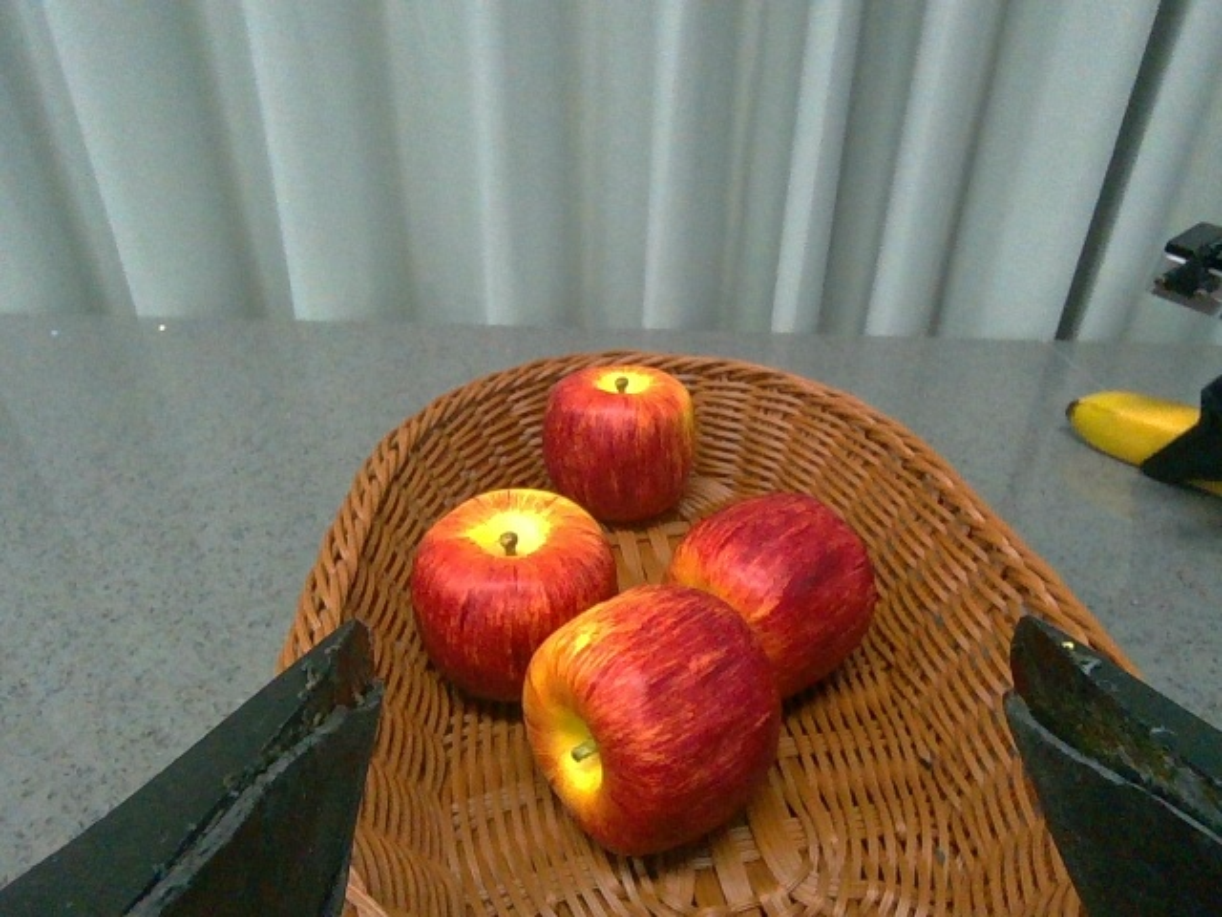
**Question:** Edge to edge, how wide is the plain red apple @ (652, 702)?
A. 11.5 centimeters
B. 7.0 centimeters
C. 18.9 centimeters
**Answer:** B. 7.0 centimeters

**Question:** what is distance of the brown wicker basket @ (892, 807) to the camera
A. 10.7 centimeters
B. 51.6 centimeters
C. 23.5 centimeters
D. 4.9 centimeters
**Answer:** C. 23.5 centimeters

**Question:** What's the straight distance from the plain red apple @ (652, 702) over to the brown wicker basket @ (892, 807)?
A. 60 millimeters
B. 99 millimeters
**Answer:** B. 99 millimeters

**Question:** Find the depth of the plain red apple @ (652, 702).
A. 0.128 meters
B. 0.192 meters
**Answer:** B. 0.192 meters

